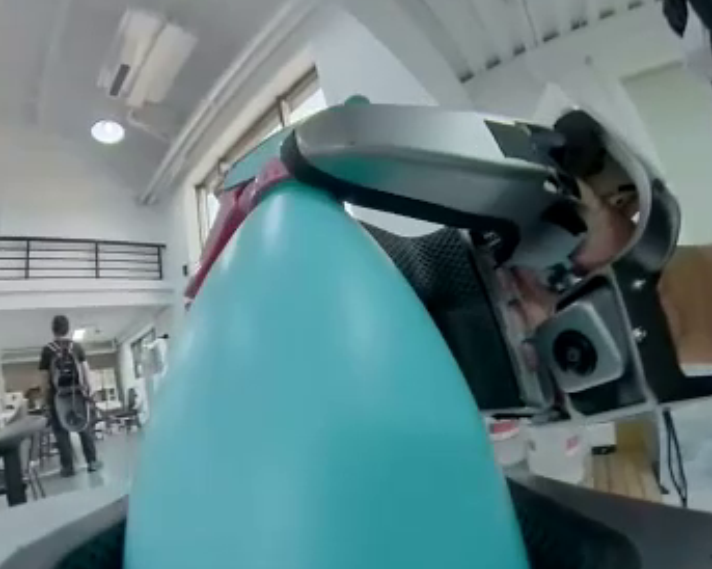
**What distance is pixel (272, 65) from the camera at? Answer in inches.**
145.1 in

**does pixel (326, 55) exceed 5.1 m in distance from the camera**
No

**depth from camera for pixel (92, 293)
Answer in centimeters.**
403.5 cm

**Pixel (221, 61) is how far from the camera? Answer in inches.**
149.2 in

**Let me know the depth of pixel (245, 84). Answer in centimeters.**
392.4 cm

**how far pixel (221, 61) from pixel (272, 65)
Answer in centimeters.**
84.9 cm

